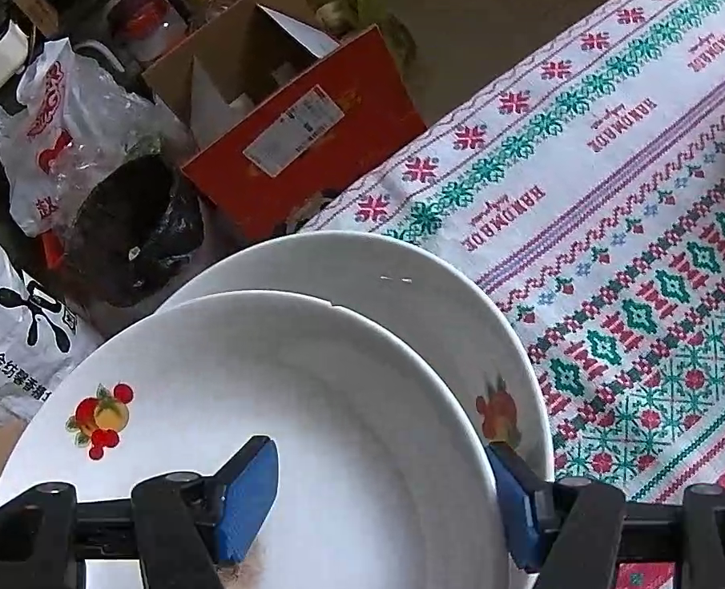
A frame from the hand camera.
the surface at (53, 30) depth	44 inches
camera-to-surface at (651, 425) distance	7 inches
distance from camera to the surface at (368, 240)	7 inches
